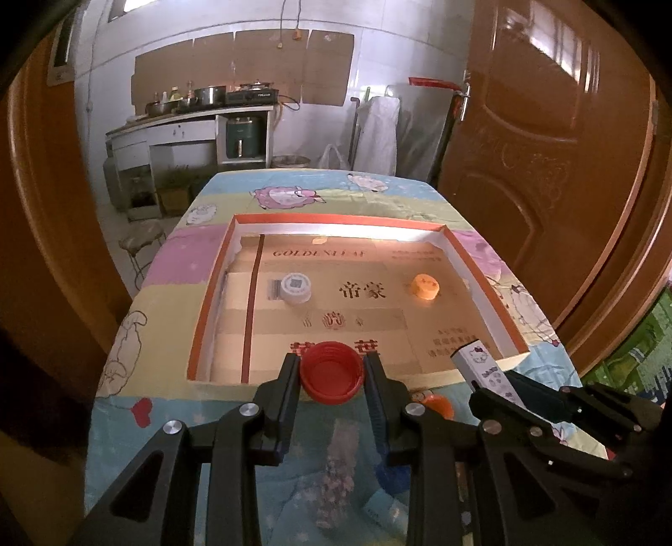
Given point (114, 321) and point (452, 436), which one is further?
point (114, 321)

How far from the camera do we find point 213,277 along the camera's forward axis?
22.3 cm

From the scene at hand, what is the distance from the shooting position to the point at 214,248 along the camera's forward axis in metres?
0.299

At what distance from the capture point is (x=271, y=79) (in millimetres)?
1378

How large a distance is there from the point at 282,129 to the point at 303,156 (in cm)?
28.6

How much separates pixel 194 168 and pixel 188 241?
5.681ft

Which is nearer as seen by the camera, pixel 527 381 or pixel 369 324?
pixel 527 381

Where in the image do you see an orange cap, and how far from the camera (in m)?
(423, 287), 0.266 m

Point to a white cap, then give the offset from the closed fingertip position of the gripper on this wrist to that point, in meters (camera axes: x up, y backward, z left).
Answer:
(296, 288), offset (0.039, -0.109, 0.034)

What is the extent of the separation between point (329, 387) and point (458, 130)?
115.6 cm

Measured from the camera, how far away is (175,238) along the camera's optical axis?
307mm

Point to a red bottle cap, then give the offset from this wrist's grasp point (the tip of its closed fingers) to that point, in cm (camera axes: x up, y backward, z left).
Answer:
(332,372), offset (-0.2, 1.5, 0.0)

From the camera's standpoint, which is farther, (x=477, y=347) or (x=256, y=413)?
(x=477, y=347)

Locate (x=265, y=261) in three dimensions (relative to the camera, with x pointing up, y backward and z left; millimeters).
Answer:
(36, -282, 76)

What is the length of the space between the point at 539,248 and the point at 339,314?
0.621 m

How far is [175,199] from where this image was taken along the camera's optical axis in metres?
1.485

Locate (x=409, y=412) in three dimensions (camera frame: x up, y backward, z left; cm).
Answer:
(-3.9, -7.6, -2.5)

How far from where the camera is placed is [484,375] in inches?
5.07

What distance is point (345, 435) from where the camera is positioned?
152mm

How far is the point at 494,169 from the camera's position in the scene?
665 mm
